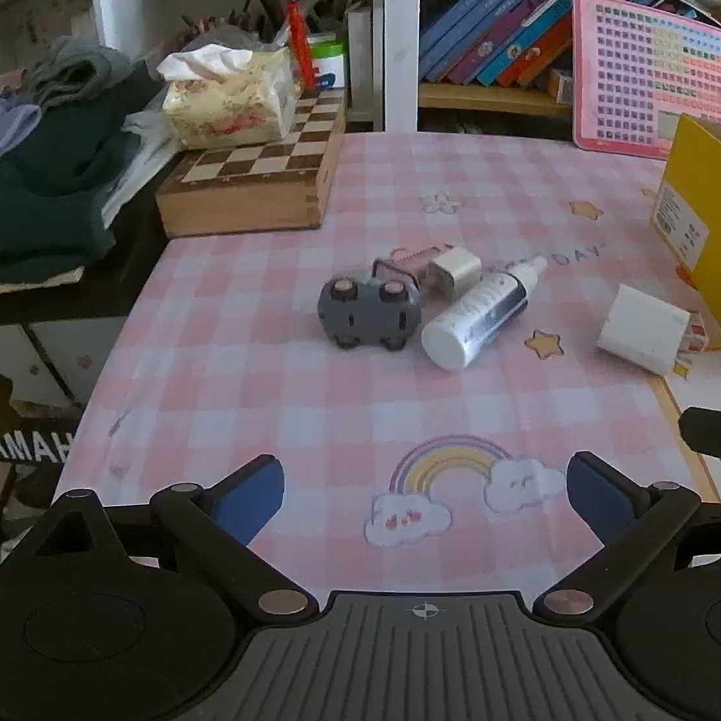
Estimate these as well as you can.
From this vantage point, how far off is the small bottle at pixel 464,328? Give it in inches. Roughly 10.9 in from the viewpoint.
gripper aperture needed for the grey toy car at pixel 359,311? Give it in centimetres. 4.2 cm
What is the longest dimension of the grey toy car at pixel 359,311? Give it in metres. I'd say 0.062 m.
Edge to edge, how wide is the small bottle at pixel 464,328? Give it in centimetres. My estimate is 2.9 cm.
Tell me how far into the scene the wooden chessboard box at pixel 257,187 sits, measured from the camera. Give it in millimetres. Maybe 370 mm.
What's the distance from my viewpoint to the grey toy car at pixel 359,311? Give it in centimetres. Maybe 28.7 cm.
